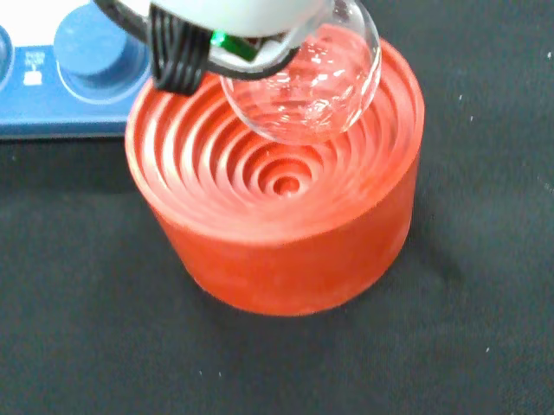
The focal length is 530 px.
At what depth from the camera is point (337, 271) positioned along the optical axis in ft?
0.529

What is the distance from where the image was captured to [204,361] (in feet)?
0.571

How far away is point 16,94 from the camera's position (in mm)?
219

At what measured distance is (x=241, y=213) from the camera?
0.165 m

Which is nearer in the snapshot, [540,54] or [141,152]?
[141,152]

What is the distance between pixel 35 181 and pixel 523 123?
20.2cm

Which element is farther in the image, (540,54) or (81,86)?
(540,54)

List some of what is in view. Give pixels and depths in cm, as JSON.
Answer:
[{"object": "stand", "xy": [277, 251], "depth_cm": 14.4}]

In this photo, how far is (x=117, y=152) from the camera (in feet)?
0.752

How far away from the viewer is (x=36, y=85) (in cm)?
21.8

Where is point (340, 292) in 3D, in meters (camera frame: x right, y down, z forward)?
(0.020, 0.028, 0.172)

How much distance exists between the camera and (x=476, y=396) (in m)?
0.159

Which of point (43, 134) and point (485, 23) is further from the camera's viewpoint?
point (485, 23)

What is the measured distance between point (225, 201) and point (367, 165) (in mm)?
46

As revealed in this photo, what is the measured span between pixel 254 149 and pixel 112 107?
6.5cm

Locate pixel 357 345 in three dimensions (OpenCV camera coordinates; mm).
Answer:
(25, 44, 171)

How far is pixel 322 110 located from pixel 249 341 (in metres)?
0.080

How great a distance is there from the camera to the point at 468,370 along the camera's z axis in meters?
0.163
